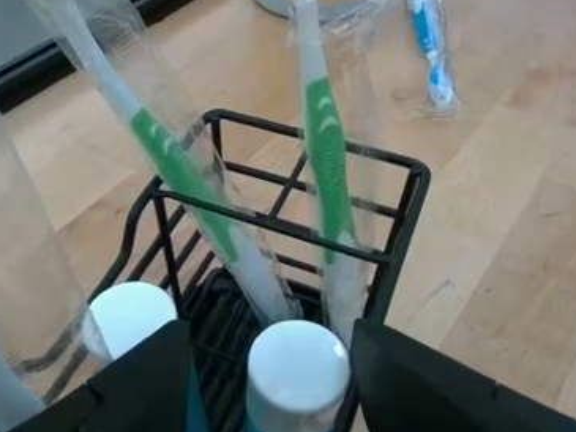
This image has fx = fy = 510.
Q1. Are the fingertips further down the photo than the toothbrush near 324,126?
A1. yes

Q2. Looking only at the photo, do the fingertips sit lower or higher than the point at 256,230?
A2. lower

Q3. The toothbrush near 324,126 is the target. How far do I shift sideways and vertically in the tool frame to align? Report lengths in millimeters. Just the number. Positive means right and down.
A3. +18, -38

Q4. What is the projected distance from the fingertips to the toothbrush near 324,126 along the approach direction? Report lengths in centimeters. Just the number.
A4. 4.9

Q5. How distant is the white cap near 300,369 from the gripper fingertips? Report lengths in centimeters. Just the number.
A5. 1.0

